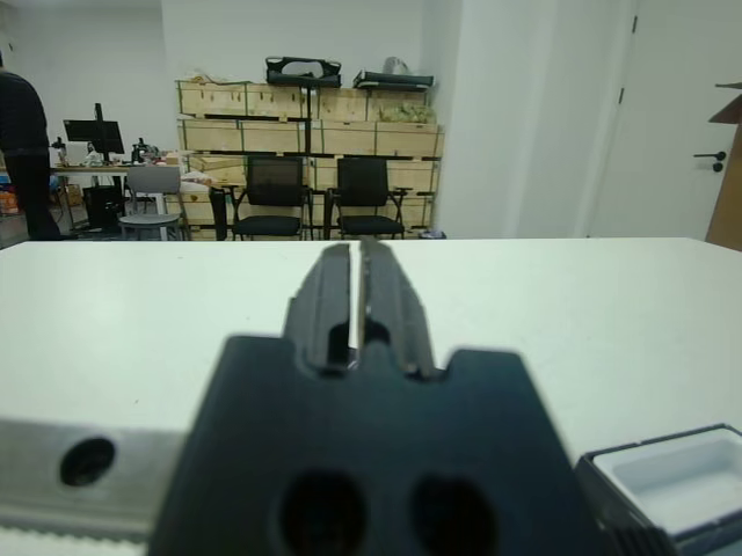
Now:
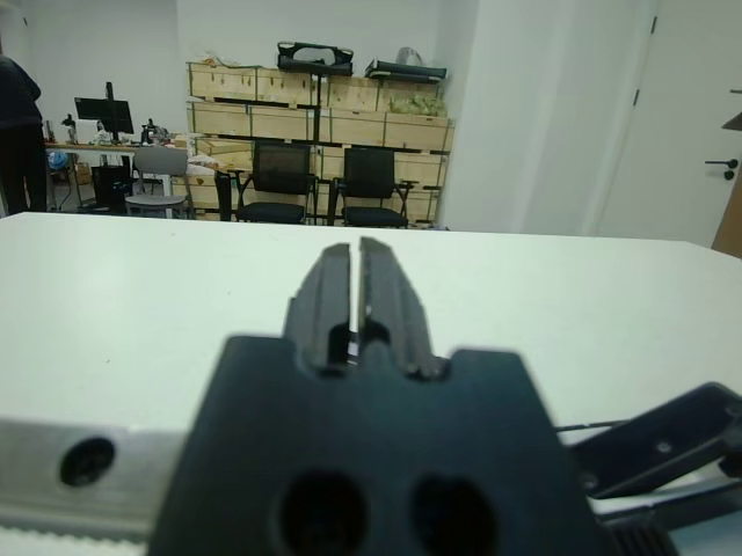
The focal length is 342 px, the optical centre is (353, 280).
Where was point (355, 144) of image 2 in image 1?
[347, 154]
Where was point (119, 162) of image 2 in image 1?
[111, 182]
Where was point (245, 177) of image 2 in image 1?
[239, 192]
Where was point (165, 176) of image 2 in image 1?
[158, 194]
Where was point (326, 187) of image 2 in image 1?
[320, 197]
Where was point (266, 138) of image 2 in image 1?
[258, 152]
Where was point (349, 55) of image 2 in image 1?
[337, 67]
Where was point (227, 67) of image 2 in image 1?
[216, 84]
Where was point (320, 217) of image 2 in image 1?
[316, 227]
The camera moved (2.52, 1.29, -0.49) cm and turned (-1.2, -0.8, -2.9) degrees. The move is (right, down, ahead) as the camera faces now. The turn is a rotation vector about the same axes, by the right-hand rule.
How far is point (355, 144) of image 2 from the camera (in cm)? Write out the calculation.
Match in image 1: (347, 154)
Lens distortion: small
With the camera's turn undone = (347, 154) rotated by (1.2, 0.8, 2.9) degrees = (358, 146)
Disparity in x = 358 - 355 = 3 px, too small to triangulate
Depth by eye: about 260.2 cm
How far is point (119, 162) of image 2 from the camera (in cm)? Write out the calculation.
Match in image 1: (111, 182)
Lens distortion: small
With the camera's turn undone = (111, 182) rotated by (1.2, 0.8, 2.9) degrees = (122, 163)
Disparity in x = 122 - 119 = 3 px, too small to triangulate
Depth by eye: about 298.5 cm
